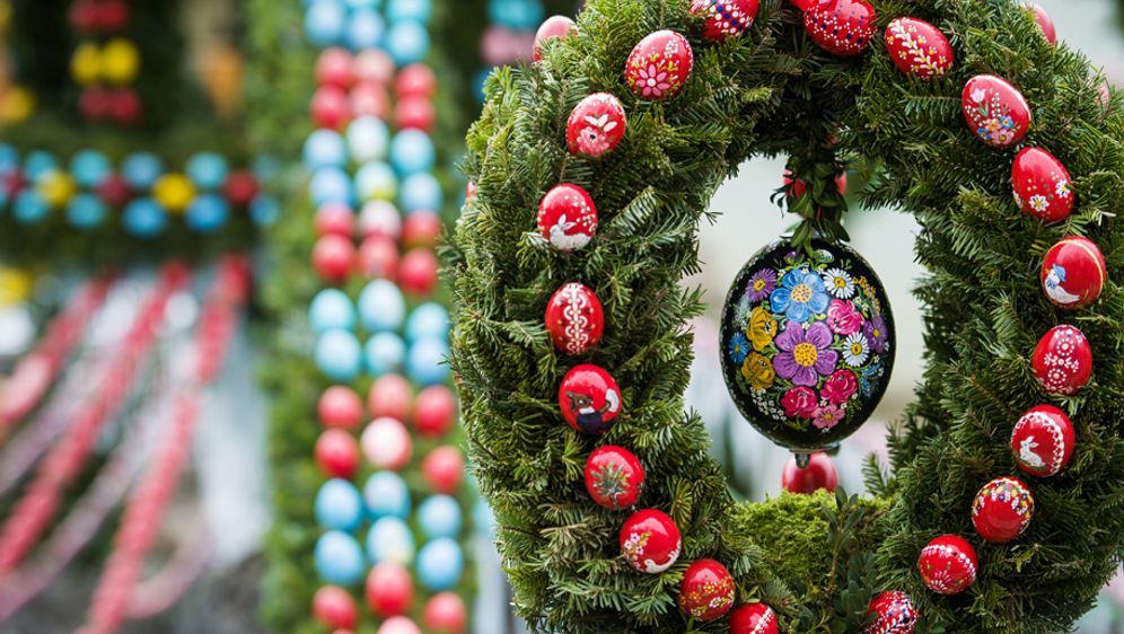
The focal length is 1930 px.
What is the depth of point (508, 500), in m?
1.346
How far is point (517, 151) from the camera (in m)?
1.355
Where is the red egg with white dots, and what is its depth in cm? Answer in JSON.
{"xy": [1042, 185], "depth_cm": 133.4}
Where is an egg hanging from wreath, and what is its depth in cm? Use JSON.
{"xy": [807, 344], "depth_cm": 140.8}
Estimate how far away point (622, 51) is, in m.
1.363
